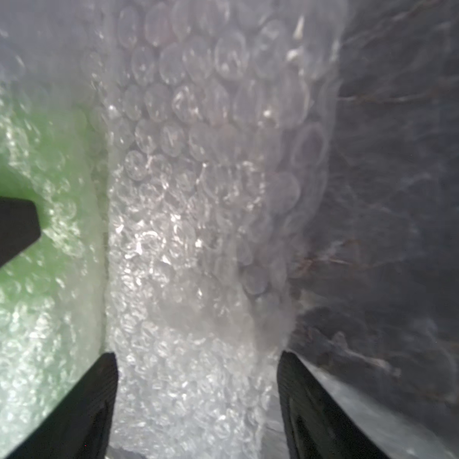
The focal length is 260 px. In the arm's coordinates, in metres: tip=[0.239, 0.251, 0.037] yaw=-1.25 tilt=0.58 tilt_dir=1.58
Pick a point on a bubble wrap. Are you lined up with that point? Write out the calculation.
Bubble wrap: pixel (179, 301)
Going straight down, the gripper lands at: (229, 326)
Gap right in the image ~ -0.026 m
Gap up in the image ~ 0.003 m
Image right, in the arm's axes = (cos(yaw), sin(yaw)) = (cos(-1.25), sin(-1.25)) = (0.315, -0.949)
Image up, in the arm's axes = (-sin(yaw), cos(yaw)) = (0.949, 0.315)
Move = gap right * image right + gap up * image up = -0.026 * (0.315, -0.949) + 0.003 * (0.949, 0.315) = (-0.005, 0.026) m
Target = tip + move = (0.239, 0.251) + (-0.005, 0.026) = (0.234, 0.277) m
Distance to move = sqrt((-0.005)**2 + 0.026**2) = 0.026 m
Lined up (within 0.02 m)? 0.026 >= 0.02, so no
